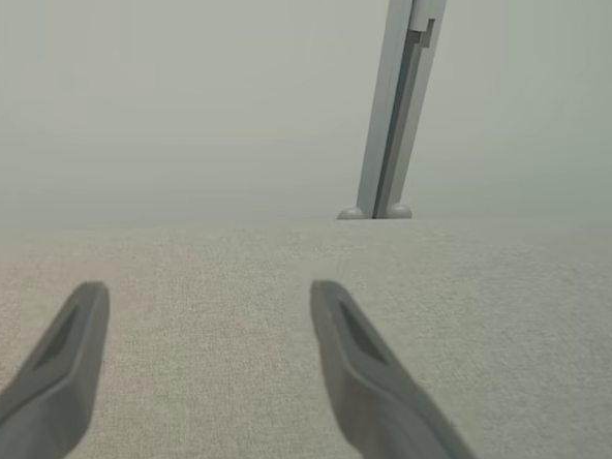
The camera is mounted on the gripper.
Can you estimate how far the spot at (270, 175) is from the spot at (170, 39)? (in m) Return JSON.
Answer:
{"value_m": 0.227}
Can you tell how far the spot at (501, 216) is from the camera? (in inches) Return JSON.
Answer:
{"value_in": 33.8}
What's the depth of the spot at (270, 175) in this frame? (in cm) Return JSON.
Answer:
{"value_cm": 73.8}
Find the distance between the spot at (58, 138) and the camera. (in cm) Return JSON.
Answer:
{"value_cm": 64.5}
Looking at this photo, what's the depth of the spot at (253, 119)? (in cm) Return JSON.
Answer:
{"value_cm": 69.5}
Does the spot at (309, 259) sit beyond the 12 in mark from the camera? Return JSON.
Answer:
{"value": true}
